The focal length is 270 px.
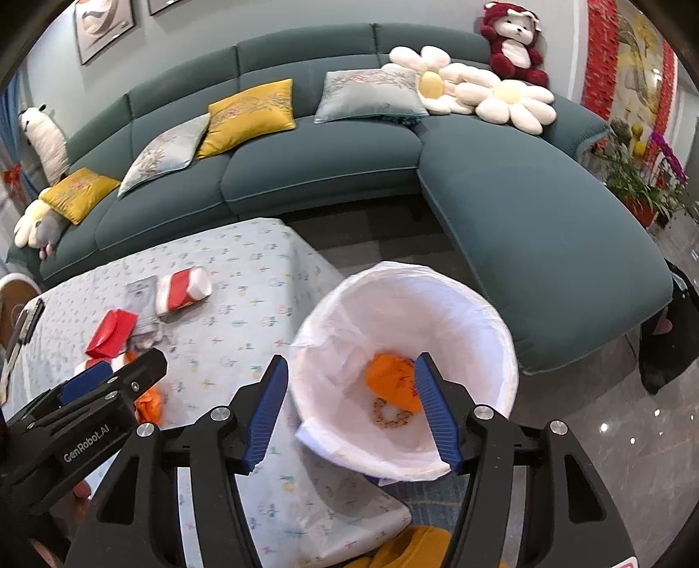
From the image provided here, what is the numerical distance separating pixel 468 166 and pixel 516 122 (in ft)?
1.921

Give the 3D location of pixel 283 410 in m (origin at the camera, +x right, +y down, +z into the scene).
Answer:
(-0.075, 0.129, 0.274)

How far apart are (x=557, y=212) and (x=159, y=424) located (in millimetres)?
882

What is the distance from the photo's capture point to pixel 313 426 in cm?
23.3

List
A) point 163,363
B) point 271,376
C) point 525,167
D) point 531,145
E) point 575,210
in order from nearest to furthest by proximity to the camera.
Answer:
1. point 271,376
2. point 163,363
3. point 575,210
4. point 525,167
5. point 531,145

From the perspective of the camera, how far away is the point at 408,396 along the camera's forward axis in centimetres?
43.8

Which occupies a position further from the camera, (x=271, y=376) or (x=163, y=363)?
(x=163, y=363)

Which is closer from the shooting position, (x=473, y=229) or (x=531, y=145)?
(x=473, y=229)

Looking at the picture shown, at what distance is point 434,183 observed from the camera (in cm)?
72.0

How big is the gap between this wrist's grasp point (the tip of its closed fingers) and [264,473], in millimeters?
203

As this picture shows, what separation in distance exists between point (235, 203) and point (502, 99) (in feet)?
4.122

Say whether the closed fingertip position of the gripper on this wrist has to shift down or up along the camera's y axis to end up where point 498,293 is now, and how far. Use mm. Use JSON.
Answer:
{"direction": "up", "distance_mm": 37}

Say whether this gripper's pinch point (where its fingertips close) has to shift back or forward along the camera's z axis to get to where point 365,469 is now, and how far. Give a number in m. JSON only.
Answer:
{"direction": "forward", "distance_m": 0.080}

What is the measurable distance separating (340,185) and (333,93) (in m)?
0.467

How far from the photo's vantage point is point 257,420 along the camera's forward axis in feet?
0.277

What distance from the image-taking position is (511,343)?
27.2 cm

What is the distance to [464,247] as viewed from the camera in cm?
59.5

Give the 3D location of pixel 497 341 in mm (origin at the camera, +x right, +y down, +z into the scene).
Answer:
(174, 57, 286)

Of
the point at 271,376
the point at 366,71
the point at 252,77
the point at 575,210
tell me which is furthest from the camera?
the point at 252,77

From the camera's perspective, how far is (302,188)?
84.6 cm

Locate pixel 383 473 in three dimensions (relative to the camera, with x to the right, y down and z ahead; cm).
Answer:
(2.9, 16.1, 20.3)

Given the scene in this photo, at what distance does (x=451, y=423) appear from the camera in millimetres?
81

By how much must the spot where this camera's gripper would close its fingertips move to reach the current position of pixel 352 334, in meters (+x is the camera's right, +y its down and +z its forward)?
(0.001, 0.019, 0.243)

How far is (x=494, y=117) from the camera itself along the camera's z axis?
85.9cm

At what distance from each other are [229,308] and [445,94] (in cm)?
137.0

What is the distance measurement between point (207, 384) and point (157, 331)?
0.132 meters

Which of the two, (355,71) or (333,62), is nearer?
(355,71)
